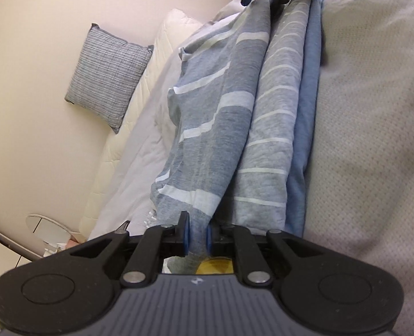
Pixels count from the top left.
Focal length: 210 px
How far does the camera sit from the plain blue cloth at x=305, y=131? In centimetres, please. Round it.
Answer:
12 cm
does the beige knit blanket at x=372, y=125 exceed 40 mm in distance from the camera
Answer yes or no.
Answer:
yes
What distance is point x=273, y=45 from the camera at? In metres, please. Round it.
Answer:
0.14 m
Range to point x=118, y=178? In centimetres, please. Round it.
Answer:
74 cm
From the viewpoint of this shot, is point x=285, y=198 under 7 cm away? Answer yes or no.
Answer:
no
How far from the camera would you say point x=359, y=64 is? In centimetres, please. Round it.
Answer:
9 cm
